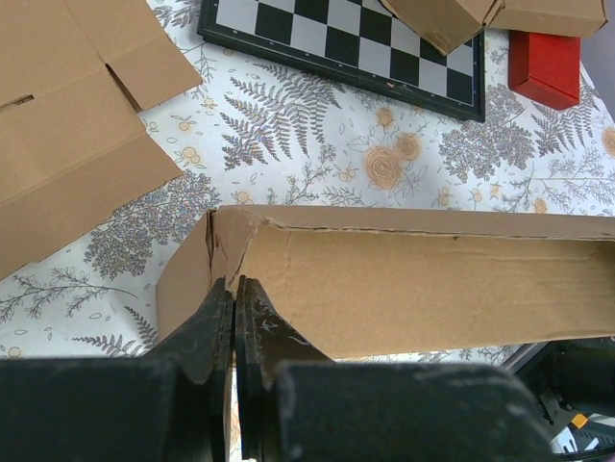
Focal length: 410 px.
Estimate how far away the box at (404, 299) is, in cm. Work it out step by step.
Actual size ≈ 6.3 cm
Edge pixels: (403, 351), (407, 210)
Apparent size = √((407 − 403)² + (351 − 210)²) = 141 px
Depth = focal length × actual size ÷ apparent size = 410 × 6.3 ÷ 141 = 18.3 cm
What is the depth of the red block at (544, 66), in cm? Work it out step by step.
Actual size ≈ 8.0 cm
Edge pixels: (543, 103), (546, 35)
Apparent size = √((546 − 543)² + (103 − 35)²) = 68 px
Depth = focal length × actual size ÷ apparent size = 410 × 8.0 ÷ 68 = 48.2 cm
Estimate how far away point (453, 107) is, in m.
0.430
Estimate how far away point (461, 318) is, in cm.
19.3
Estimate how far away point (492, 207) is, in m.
0.450
